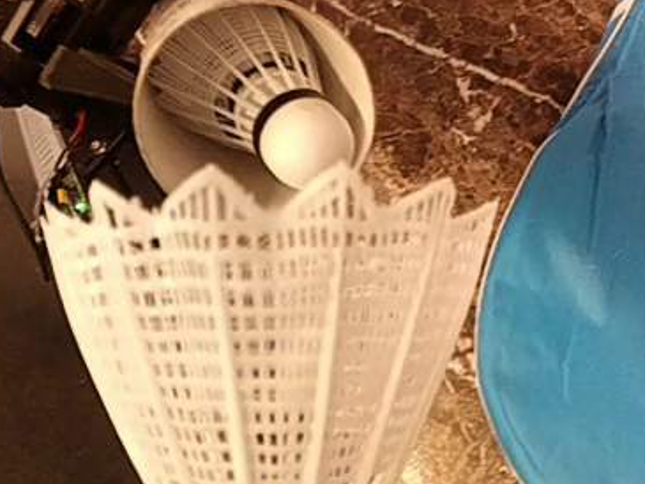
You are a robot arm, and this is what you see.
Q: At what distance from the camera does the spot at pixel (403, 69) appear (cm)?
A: 41.0 cm
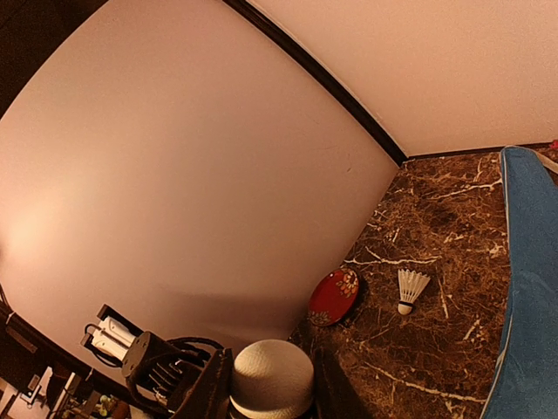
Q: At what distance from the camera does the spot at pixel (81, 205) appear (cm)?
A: 59.3 cm
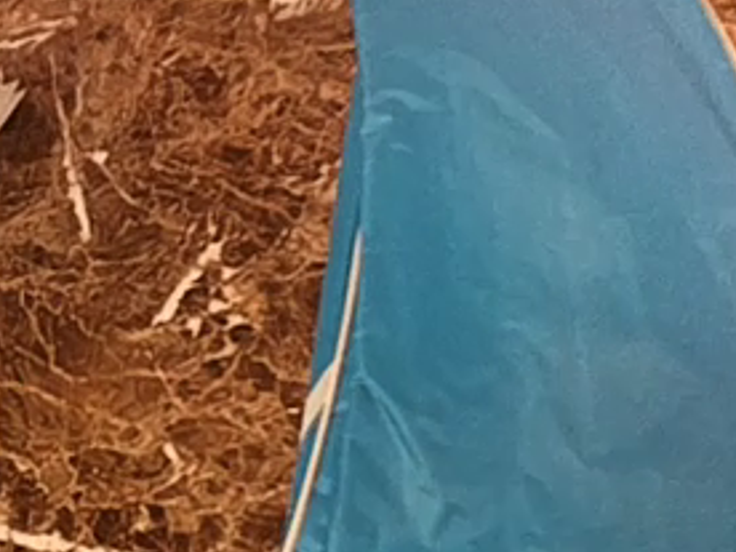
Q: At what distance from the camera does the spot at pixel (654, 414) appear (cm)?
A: 25.8 cm
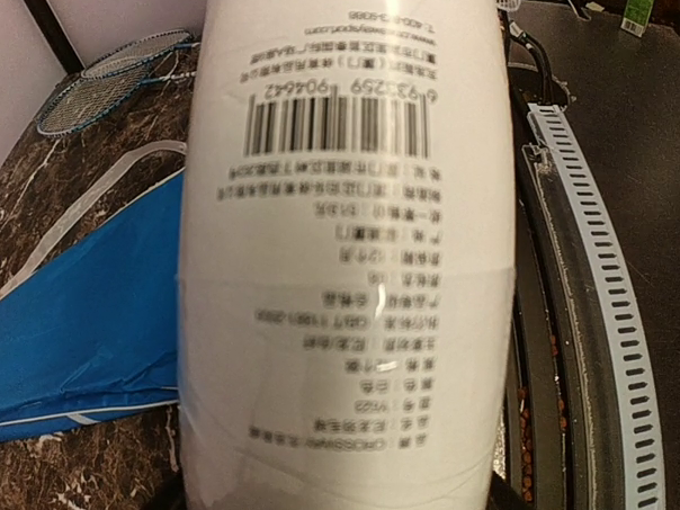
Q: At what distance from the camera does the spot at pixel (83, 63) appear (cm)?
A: 66.4 cm
